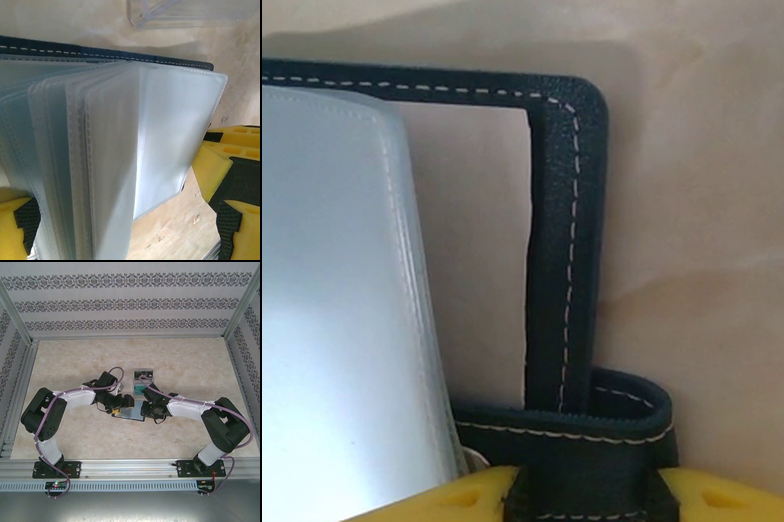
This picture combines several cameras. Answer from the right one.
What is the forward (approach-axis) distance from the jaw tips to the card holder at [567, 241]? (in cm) about 1.3 cm
